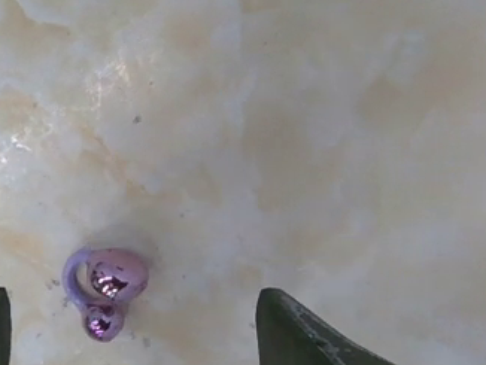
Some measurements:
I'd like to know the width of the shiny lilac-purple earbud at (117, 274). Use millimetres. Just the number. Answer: 23
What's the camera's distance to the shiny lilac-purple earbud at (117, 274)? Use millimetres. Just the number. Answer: 193
